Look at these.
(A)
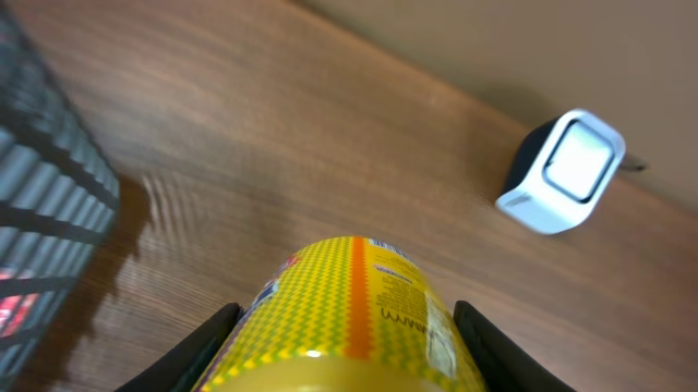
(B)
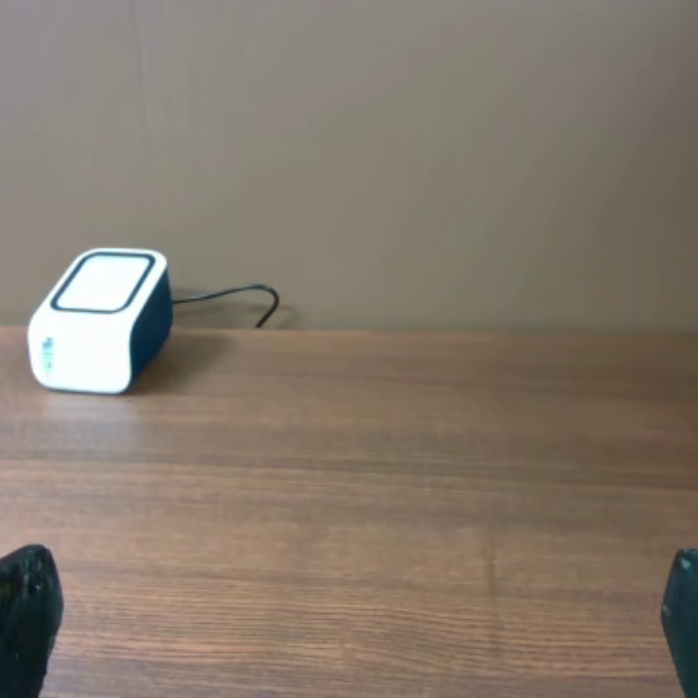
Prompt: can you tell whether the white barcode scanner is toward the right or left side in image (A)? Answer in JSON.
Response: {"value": "right"}

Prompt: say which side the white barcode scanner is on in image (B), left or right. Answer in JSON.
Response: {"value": "left"}

